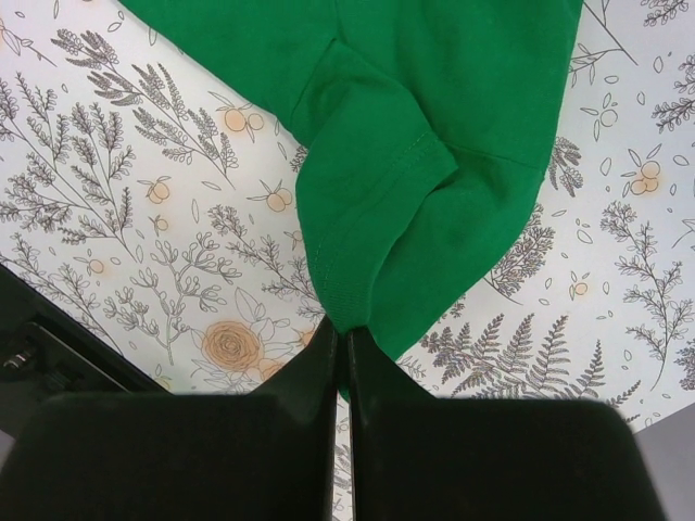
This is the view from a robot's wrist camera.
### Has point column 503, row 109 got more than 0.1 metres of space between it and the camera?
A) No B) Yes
B)

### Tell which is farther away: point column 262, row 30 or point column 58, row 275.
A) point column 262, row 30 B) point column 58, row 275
B)

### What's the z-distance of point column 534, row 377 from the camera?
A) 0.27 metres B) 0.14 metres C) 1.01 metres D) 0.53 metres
A)

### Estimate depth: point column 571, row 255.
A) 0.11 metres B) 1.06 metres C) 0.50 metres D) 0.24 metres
D)

